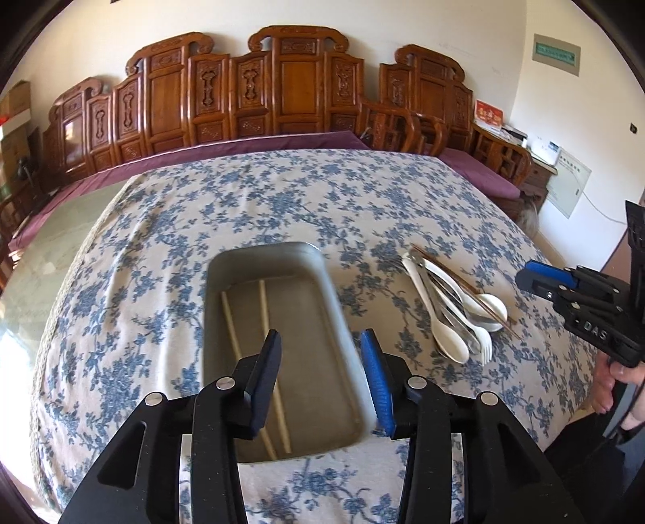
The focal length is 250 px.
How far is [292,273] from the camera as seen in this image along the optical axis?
29.9 cm

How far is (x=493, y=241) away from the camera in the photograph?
41.0cm

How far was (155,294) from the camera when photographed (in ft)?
0.89

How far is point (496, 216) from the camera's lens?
1.611ft

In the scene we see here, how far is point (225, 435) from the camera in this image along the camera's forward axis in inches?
2.15

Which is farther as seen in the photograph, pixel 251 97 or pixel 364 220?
pixel 251 97

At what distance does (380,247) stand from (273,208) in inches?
7.67

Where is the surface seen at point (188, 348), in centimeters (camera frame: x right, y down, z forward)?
(-14.2, 7.8, 22.9)

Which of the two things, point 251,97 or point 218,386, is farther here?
point 251,97

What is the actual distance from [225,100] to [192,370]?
1.28 metres

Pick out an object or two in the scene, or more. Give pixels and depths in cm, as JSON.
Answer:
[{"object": "grey tray", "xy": [335, 306], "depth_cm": 23.4}]

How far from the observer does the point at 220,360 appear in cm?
21.2

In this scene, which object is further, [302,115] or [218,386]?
[302,115]

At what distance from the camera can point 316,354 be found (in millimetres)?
239

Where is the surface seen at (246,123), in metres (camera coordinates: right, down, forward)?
(-0.386, -0.772, 1.054)

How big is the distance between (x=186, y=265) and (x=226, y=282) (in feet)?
0.29

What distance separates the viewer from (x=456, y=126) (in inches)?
48.68
